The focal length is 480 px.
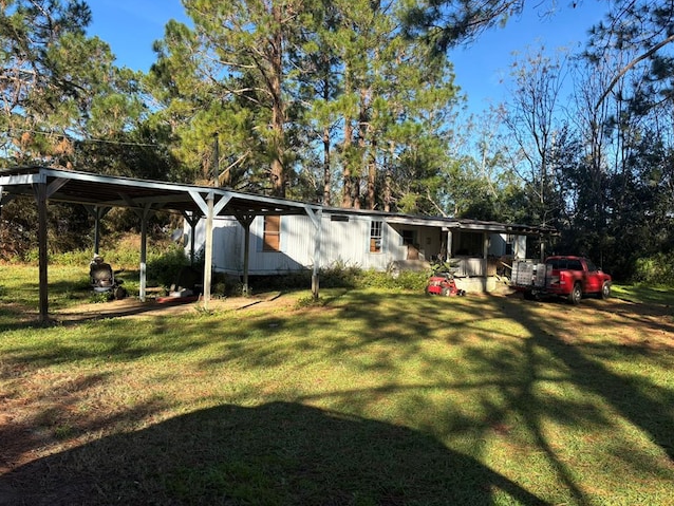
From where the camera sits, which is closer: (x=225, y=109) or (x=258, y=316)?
(x=258, y=316)

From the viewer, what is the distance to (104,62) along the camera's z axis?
21194 mm

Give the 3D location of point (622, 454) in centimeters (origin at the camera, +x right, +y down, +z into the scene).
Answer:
(237, 167, 397)

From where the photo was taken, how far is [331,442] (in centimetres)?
395

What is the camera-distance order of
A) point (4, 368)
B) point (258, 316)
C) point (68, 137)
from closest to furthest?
1. point (4, 368)
2. point (258, 316)
3. point (68, 137)

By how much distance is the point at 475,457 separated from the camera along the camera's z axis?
3.78 metres

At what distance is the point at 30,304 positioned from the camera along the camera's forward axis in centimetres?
1036

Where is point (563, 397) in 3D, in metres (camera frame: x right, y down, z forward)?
(2.58, 1.65, 5.44)

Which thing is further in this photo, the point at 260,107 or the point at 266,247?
the point at 260,107

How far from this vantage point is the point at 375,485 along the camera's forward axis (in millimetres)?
3275

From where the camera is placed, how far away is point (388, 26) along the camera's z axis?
69.0 ft

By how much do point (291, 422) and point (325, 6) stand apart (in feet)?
65.3

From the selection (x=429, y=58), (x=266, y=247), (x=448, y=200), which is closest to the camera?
(x=429, y=58)

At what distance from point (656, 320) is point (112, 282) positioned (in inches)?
525

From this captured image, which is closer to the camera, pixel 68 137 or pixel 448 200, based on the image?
pixel 68 137

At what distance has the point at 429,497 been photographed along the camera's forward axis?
3162 mm

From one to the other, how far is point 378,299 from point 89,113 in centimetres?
1648

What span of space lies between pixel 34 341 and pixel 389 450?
5783 millimetres

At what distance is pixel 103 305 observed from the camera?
10.9 meters

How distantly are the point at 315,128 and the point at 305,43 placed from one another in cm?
382

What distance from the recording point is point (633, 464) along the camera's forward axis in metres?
3.79

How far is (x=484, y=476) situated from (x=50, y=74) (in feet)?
80.2

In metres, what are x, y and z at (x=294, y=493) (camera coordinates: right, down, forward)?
(-0.28, 1.57, 3.11)
